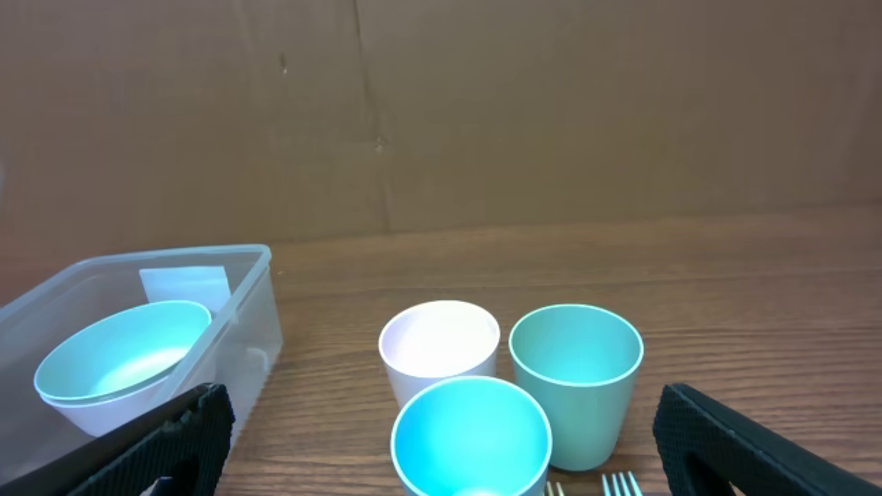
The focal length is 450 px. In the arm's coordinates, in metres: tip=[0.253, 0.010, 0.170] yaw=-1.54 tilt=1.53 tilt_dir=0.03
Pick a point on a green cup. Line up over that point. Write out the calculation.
Green cup: pixel (573, 343)
Where the gripper would land: below the image
Gap right in the image ≈ 0.081 m
Gap up in the image ≈ 0.175 m
Image right, in the arm's axes = (cos(yaw), sin(yaw)) = (cos(-1.54), sin(-1.54)) = (0.031, -1.000)
Image up, in the arm's axes = (-sin(yaw), cos(yaw)) = (1.000, 0.031)
Move = gap right × image right + gap up × image up = 0.081 × (0.031, -1.000) + 0.175 × (1.000, 0.031) = (0.178, -0.076) m
Target = tip + move = (0.253, 0.010) + (0.178, -0.076) = (0.431, -0.066) m
Length of the move = √(0.178² + (-0.076)²) = 0.194 m
Already lined up (within 0.02 m)? 0.194 ≥ 0.02, so no
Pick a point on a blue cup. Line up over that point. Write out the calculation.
Blue cup: pixel (473, 429)
Where the gripper would land: below the image
Gap right in the image ≈ 0.008 m
Gap up in the image ≈ 0.110 m
Image right, in the arm's axes = (cos(yaw), sin(yaw)) = (cos(-1.54), sin(-1.54)) = (0.031, -1.000)
Image up, in the arm's axes = (-sin(yaw), cos(yaw)) = (1.000, 0.031)
Move = gap right × image right + gap up × image up = 0.008 × (0.031, -1.000) + 0.110 × (1.000, 0.031) = (0.110, -0.005) m
Target = tip + move = (0.253, 0.010) + (0.110, -0.005) = (0.363, 0.005) m
Length of the move = √(0.110² + (-0.005)²) = 0.110 m
Already lined up (within 0.02 m)? 0.110 ≥ 0.02, so no
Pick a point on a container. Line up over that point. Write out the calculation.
Container: pixel (215, 276)
Where the gripper would land: below the image
Gap right in the image ≈ -0.213 m
Gap up in the image ≈ 0.278 m
Image right, in the arm's axes = (cos(yaw), sin(yaw)) = (cos(-1.54), sin(-1.54)) = (0.031, -1.000)
Image up, in the arm's axes = (-sin(yaw), cos(yaw)) = (1.000, 0.031)
Move = gap right × image right + gap up × image up = -0.213 × (0.031, -1.000) + 0.278 × (1.000, 0.031) = (0.271, 0.222) m
Target = tip + move = (0.253, 0.010) + (0.271, 0.222) = (0.524, 0.232) m
Length of the move = √(0.271² + 0.222²) = 0.350 m
Already lined up (within 0.02 m)? 0.350 ≥ 0.02, so no
